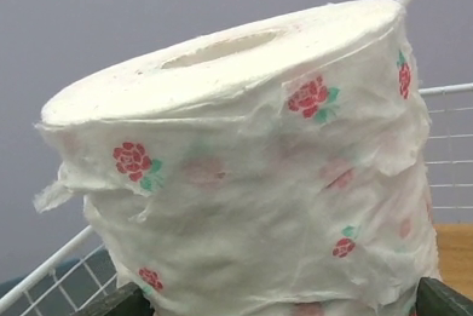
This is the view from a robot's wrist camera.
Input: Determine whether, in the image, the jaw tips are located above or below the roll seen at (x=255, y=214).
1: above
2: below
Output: 2
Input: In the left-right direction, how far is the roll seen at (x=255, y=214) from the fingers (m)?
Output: 0.004 m left.
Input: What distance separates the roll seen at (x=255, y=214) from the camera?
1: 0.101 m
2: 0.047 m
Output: 1
